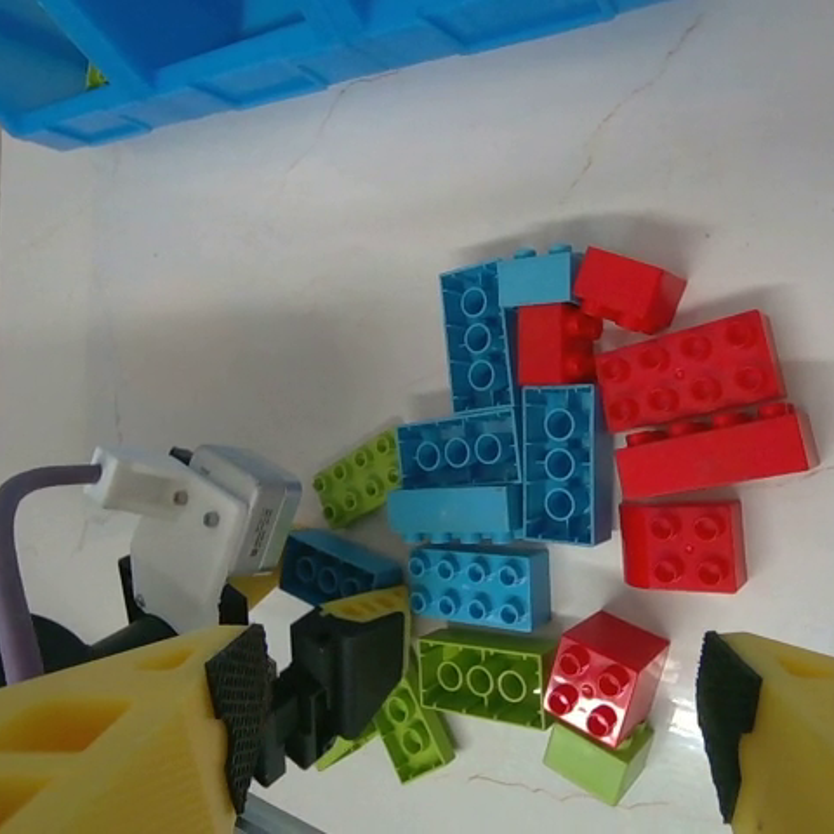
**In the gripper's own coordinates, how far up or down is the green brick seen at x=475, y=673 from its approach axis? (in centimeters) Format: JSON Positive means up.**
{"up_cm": -16.3}

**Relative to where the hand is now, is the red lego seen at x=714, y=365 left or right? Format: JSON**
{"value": "right"}

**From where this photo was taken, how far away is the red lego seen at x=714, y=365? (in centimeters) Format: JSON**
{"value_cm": 24.5}

